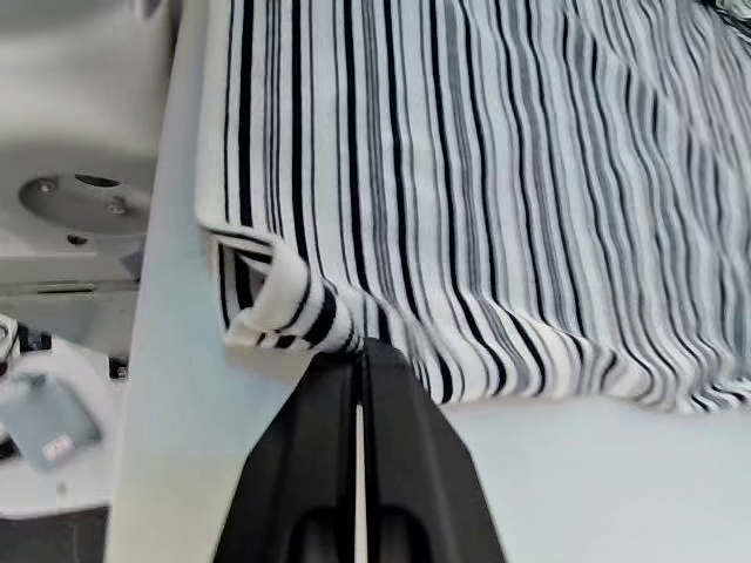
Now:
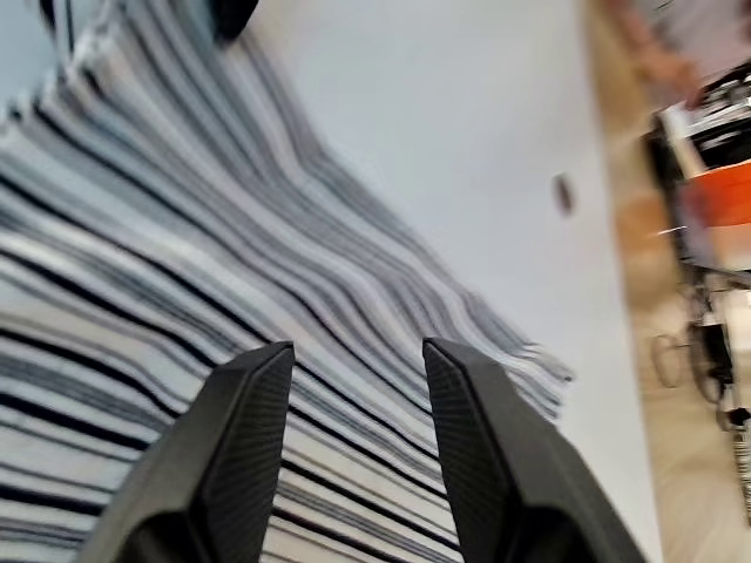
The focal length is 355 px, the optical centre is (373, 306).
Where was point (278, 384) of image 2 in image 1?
on the gripper
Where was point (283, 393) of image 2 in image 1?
on the gripper
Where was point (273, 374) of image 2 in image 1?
on the gripper
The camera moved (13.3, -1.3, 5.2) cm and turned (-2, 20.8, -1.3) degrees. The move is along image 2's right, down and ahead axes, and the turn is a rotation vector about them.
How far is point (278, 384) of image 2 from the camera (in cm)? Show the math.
Match in image 1: it moves with the camera, so can't triangulate
Estimated depth: about 8.8 cm
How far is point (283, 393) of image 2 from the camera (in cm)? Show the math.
Match in image 1: it moves with the camera, so can't triangulate
Estimated depth: about 9.3 cm
